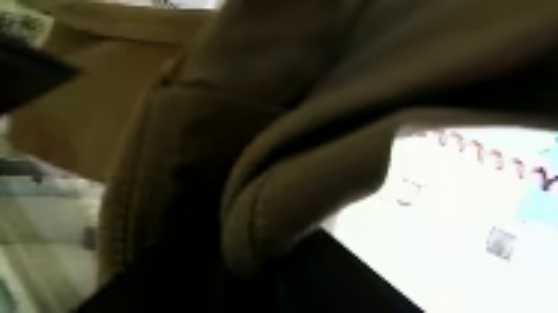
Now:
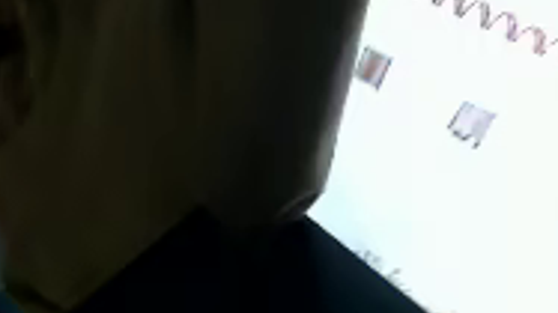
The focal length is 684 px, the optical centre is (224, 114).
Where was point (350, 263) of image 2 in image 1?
on the gripper
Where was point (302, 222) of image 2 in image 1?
on the gripper
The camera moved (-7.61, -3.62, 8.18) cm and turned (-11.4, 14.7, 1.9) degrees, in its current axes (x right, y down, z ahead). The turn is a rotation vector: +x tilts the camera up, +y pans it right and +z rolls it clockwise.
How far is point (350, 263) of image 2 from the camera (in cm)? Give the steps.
Match in image 1: it moves with the camera, so can't triangulate
Depth by eye ≈ 12.5 cm
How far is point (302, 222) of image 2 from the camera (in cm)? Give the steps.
Match in image 1: it moves with the camera, so can't triangulate
Depth by eye ≈ 14.0 cm
